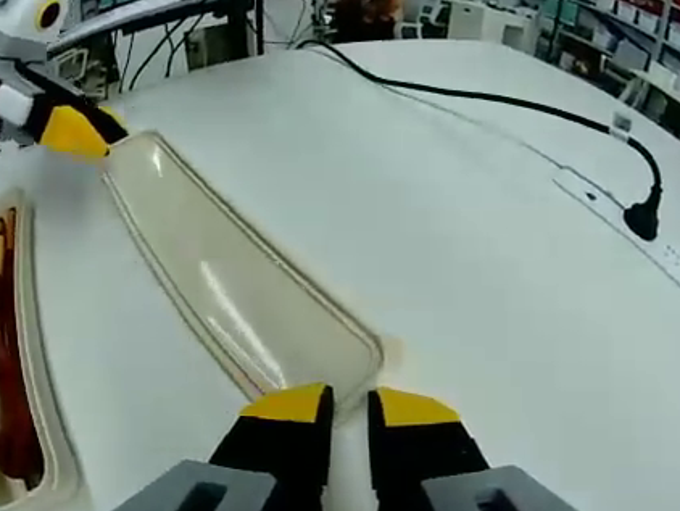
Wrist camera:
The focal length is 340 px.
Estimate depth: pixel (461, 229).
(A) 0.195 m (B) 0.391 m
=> (A)
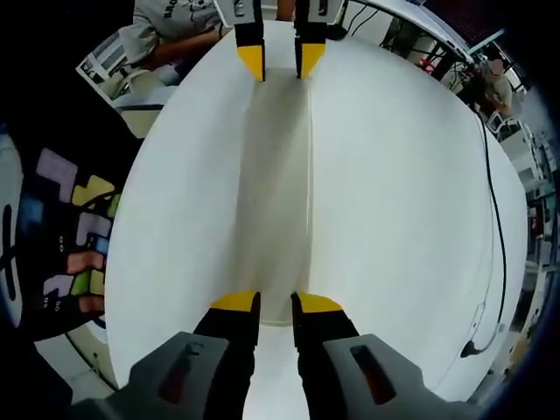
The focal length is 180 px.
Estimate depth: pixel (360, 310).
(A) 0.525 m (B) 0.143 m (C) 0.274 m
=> (B)
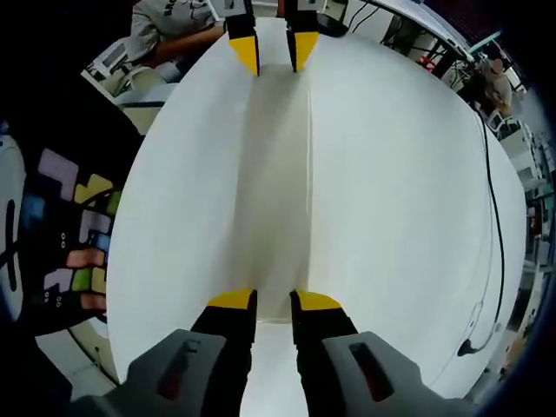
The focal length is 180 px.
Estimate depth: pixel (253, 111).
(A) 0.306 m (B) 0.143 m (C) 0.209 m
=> (B)
